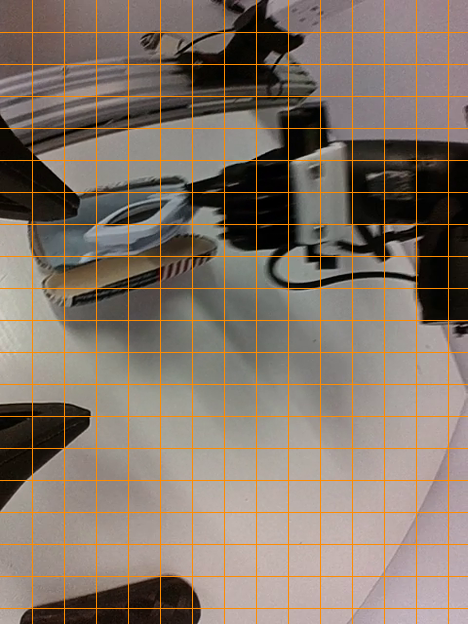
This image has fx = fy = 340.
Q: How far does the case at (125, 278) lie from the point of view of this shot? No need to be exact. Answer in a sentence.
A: The camera's distance to the case at (125, 278) comes out to 0.24 m.
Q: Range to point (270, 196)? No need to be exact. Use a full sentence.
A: From where the picture was taken, point (270, 196) is about 0.12 m away.
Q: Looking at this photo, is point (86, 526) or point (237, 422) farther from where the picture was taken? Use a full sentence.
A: When point (86, 526) and point (237, 422) are compared by camera distance, the farther is point (237, 422).
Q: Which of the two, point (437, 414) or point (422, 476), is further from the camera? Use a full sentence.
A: When point (437, 414) and point (422, 476) are compared by camera distance, the farther is point (437, 414).
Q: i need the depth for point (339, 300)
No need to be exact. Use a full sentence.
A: Judging by eye, point (339, 300) is 0.45 m from the camera.
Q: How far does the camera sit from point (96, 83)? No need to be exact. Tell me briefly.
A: Point (96, 83) has a depth from the camera of 0.32 m.
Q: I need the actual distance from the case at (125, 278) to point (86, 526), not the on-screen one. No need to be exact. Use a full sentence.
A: In the real scene, the case at (125, 278) and point (86, 526) are separated by 0.21 m, point to point.
